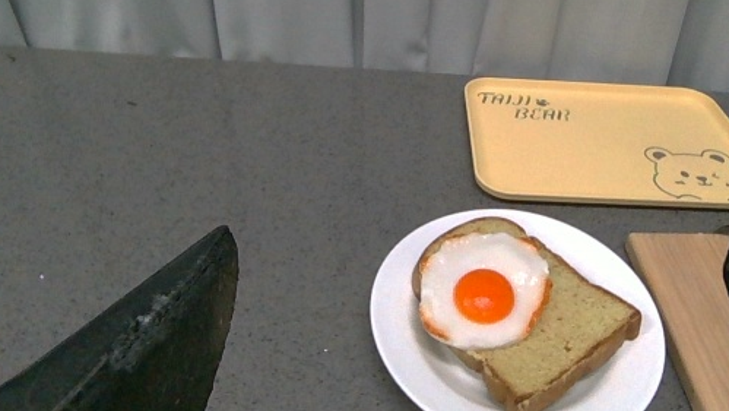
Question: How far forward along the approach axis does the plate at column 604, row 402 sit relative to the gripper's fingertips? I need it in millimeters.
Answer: About 152 mm

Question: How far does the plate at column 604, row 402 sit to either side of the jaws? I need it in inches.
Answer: Right: 4.1 in

